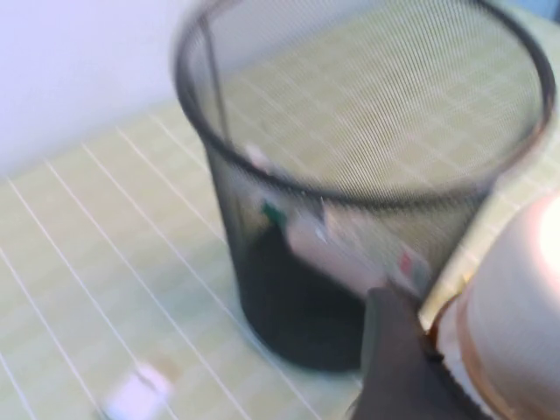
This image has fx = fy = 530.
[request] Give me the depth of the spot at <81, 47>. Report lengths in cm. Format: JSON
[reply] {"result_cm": 60.7}
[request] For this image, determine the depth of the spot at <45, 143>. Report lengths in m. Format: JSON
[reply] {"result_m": 0.653}
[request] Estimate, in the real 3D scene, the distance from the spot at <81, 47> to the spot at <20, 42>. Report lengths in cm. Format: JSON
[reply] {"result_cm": 6.7}
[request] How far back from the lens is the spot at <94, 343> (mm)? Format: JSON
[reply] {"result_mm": 505}
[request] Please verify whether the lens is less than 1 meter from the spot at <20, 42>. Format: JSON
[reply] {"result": true}
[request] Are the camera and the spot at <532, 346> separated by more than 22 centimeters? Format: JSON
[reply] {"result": false}
